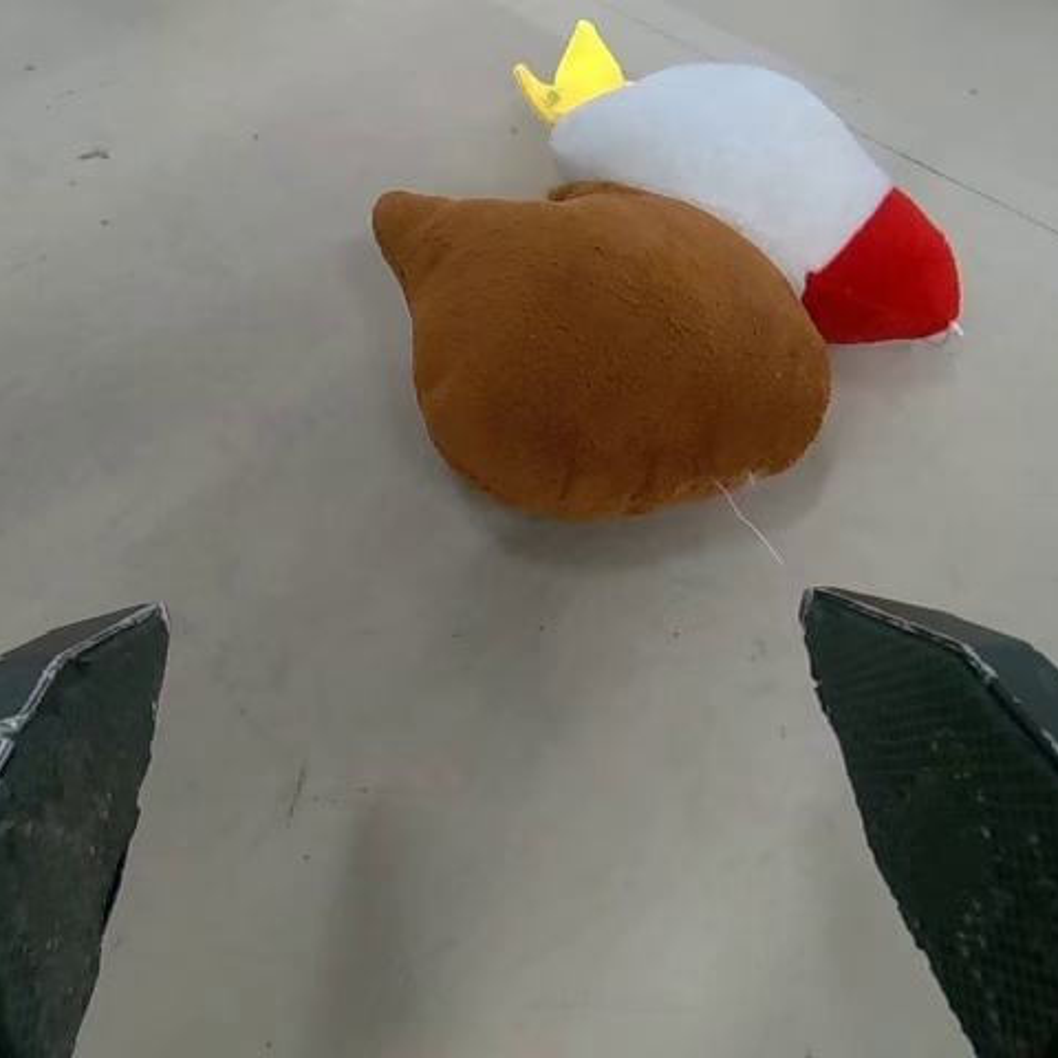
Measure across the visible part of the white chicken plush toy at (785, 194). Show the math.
Physical span ≈ 12.4 cm
Opposite edges: (562, 58), (959, 300)
Span in the image = √((959 - 562)² + (300 - 58)²) = 465 px
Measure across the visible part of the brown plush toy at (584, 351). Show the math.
Physical span ≈ 8.3 cm
Opposite edges: (415, 359), (822, 340)
Span in the image = √((822 - 415)² + (359 - 340)²) = 407 px
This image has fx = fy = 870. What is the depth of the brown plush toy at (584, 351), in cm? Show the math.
Depth = focal length · physical span / span in the image = 870 · 8.3 / 407 = 17.7 cm
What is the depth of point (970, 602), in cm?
17.5
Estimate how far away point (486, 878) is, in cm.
14.6
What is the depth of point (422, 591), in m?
0.18
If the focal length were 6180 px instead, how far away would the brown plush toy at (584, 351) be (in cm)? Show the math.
Depth = focal length · physical span / span in the image = 6180 · 8.3 / 407 = 126.0 cm
